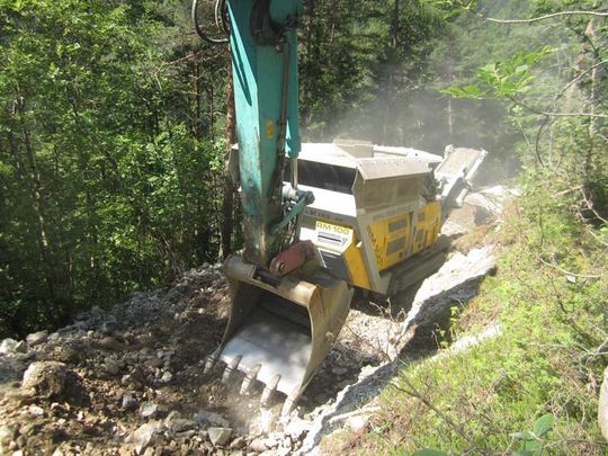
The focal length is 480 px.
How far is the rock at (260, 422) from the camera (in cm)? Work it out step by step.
Endpoints: (261, 408), (261, 435)
Physical span ~ 24.3 cm
Apparent span = 435 - 408 = 27 px
Depth = focal length * physical span / apparent span = 480 * 24.3 / 27 = 432.0 cm
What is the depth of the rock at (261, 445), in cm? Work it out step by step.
Endpoints: (248, 448), (270, 442)
Physical span ~ 19.8 cm
Apparent span = sqrt((270 - 248)**2 + (448 - 442)**2) = 23 px
Depth = focal length * physical span / apparent span = 480 * 19.8 / 23 = 413.2 cm
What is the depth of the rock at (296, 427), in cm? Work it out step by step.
Endpoints: (284, 428), (309, 428)
Physical span ~ 21.6 cm
Apparent span = 309 - 284 = 25 px
Depth = focal length * physical span / apparent span = 480 * 21.6 / 25 = 414.7 cm
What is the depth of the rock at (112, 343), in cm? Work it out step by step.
Endpoints: (98, 344), (123, 344)
Physical span ~ 26.5 cm
Apparent span = 123 - 98 = 25 px
Depth = focal length * physical span / apparent span = 480 * 26.5 / 25 = 508.8 cm
